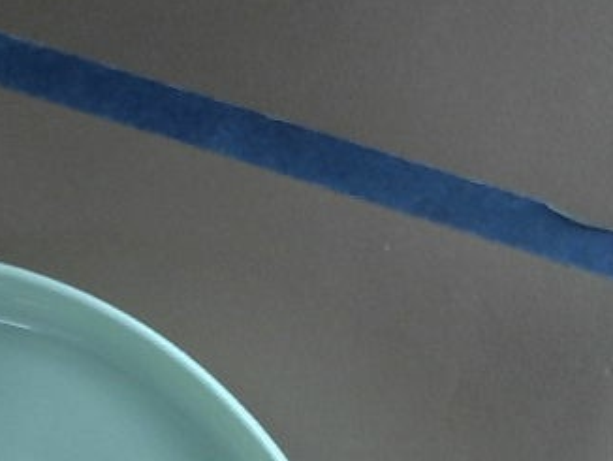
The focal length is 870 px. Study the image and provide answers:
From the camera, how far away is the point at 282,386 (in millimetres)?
171

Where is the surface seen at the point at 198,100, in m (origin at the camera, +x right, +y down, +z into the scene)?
(-0.021, -0.025, 0.174)

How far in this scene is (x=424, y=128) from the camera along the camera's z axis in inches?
6.67

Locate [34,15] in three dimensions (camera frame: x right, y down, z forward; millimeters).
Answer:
(-53, -42, 178)

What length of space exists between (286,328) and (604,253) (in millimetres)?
63

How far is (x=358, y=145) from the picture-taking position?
17.1 centimetres

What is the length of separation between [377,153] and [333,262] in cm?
2.3

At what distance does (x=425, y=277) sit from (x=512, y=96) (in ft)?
0.12

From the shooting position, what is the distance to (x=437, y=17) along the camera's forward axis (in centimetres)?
17.0

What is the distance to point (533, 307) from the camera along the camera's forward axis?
167mm

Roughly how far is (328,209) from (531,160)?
4.0 centimetres

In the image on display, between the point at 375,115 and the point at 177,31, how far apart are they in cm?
4.2

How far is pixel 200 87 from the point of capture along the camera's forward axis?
174mm

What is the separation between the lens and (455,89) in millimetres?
169

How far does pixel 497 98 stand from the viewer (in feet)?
0.55

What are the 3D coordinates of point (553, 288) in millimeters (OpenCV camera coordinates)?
(47, 11, 167)

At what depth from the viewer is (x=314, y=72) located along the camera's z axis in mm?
172
